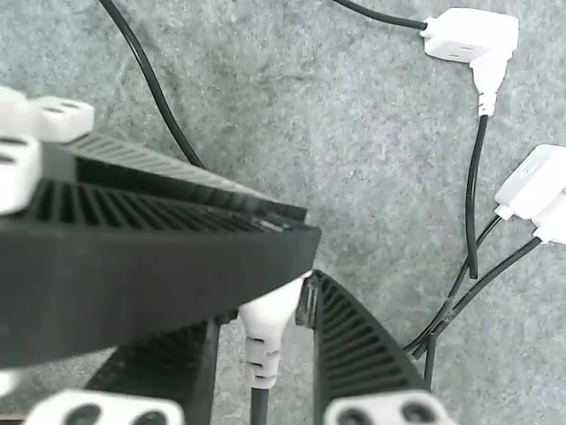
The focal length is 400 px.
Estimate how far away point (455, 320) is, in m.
0.287
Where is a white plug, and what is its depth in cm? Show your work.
Pixel: (480, 39)
Endpoints: (425, 40), (505, 69)
Apparent size = √((505 − 425)² + (69 − 40)²) = 85 px
Actual size ≈ 5.7 cm
Distance from the camera = focal length × actual size ÷ apparent size = 400 × 5.7 ÷ 85 = 26.8 cm
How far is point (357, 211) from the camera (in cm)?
26.2
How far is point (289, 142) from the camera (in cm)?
24.7
